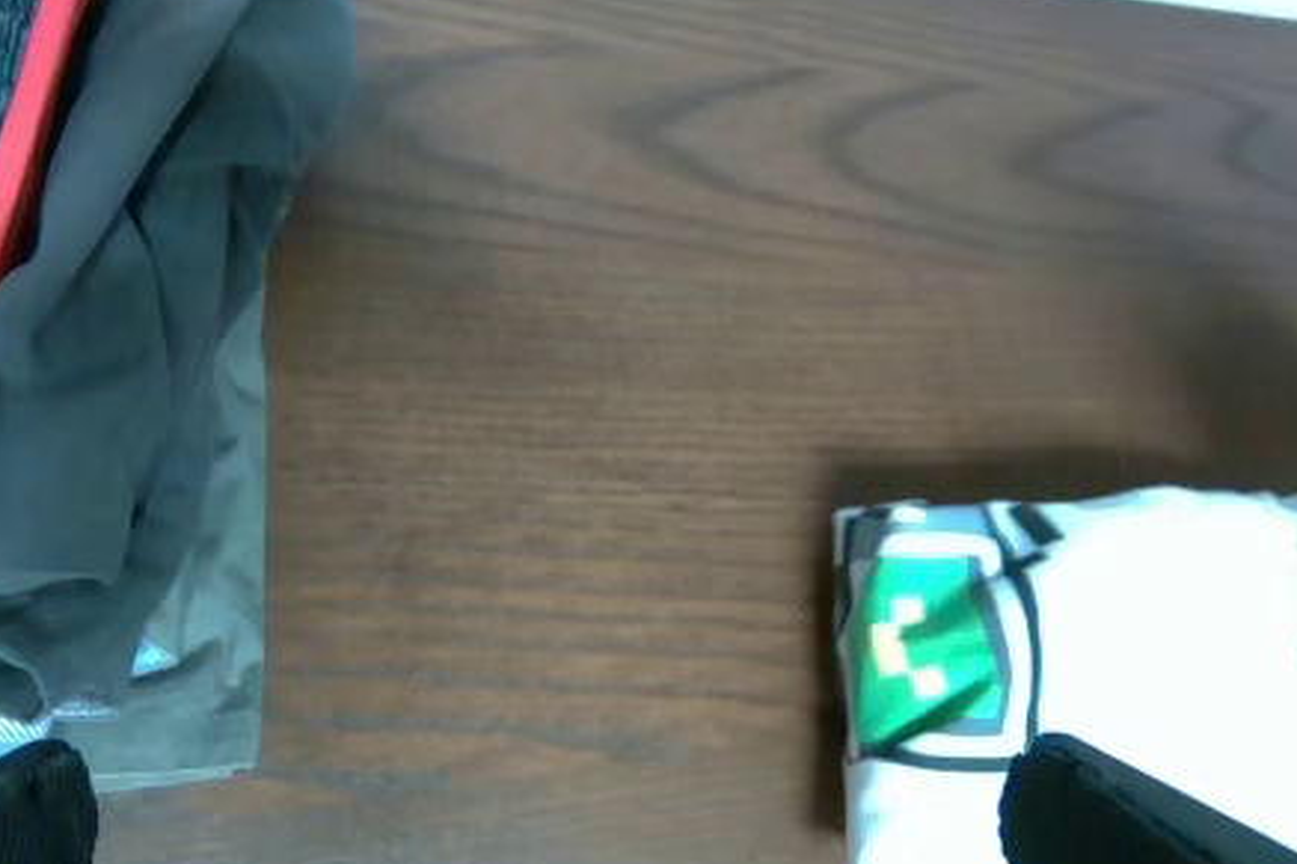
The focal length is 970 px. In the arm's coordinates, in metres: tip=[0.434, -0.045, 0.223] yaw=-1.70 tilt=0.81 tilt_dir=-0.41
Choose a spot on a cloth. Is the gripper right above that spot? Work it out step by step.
Cloth: pixel (1129, 622)
Where the gripper would land: (346, 763)
Error right in the picture ≈ 0.250 m
Error up in the picture ≈ 0.047 m
Picture right, in the arm's axes = (cos(yaw), sin(yaw)) = (cos(-1.70), sin(-1.70)) = (-0.129, -0.992)
Picture up, in the arm's axes = (-sin(yaw), cos(yaw)) = (0.992, -0.129)
Move = error right × picture right + error up × picture up = 0.250 × (-0.129, -0.992) + 0.047 × (0.992, -0.129) = (0.014, -0.254) m
Goal = tip + move = (0.434, -0.045) + (0.014, -0.254) = (0.448, -0.299) m
Length of the move = √(0.014² + (-0.254)²) = 0.254 m
Lined up (within 0.02 m)? 0.254 ≥ 0.02, so no
